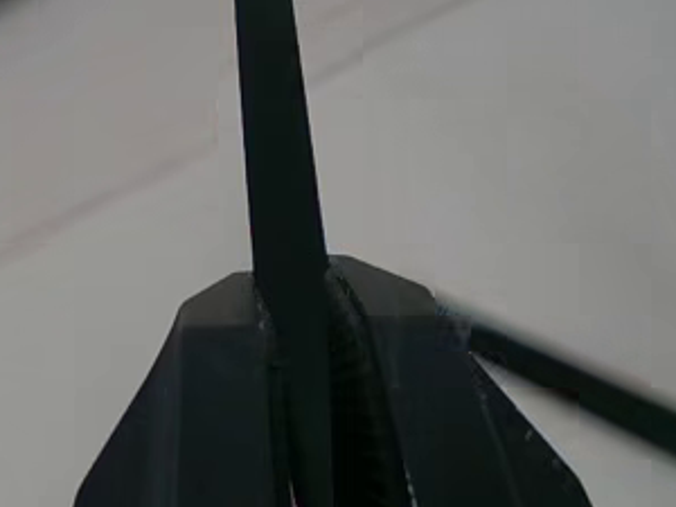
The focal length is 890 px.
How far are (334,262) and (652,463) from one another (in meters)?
0.095

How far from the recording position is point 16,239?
237mm

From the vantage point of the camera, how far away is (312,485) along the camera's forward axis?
8.4 cm

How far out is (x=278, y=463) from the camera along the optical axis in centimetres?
6.4

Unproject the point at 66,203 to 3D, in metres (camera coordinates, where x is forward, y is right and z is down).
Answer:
(0.242, -0.077, -0.014)

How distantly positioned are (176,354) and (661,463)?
4.64 inches

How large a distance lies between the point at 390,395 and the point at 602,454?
107 mm

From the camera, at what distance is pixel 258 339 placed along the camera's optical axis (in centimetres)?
7.2

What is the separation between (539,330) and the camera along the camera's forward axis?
0.603ft

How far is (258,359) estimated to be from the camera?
7.0cm

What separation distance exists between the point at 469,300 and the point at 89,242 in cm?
10.2

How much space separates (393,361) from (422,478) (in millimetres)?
11

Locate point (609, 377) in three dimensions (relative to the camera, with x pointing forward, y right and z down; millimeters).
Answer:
(174, 50, 23)

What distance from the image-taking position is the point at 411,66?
0.803 feet

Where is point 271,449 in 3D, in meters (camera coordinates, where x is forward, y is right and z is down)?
(0.064, -0.005, 0.014)

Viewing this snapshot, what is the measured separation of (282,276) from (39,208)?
0.171 m

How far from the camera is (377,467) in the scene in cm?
7.0

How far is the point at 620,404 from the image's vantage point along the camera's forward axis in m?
0.171
